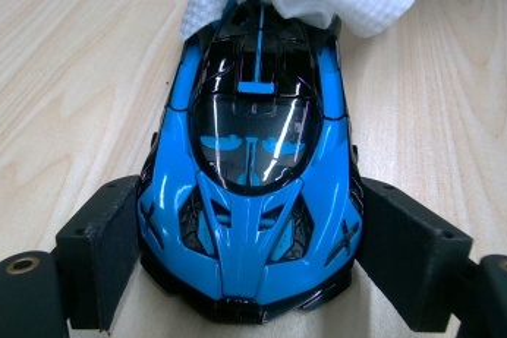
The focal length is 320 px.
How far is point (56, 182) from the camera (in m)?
0.13
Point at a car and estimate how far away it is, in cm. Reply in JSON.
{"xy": [249, 193], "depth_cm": 8.2}
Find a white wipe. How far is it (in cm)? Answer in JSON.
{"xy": [368, 15], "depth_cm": 11.5}
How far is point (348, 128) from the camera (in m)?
0.09
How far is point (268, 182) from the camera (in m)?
0.08
